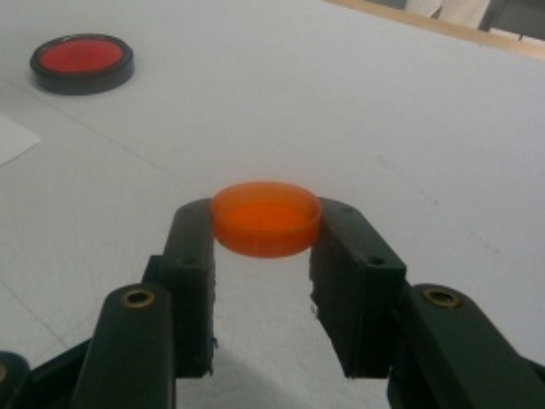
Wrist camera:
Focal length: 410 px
Q1. Depth reading at the spot at pixel 482,179 (mm)?
A1. It's roughly 229 millimetres from the lens.

Q2. I want to know how far the spot at pixel 328,393 is from the camera. I need it in mm.
A2. About 136 millimetres from the camera.

Q3. Out of the spot at pixel 184,117 and the spot at pixel 10,173, which one is the farther away?
A3. Farther: the spot at pixel 184,117

Q4. How far away from the viewer does the spot at pixel 532,274 sit (mm)?
A4. Approximately 183 millimetres.

Q5. Who's farther from the camera here, the spot at pixel 534,211 or the spot at pixel 145,237?
A5. The spot at pixel 534,211 is further.

Q6. So how far is the spot at pixel 328,393 from the spot at pixel 534,211 (mm)?
A6. I'd say 147 millimetres.

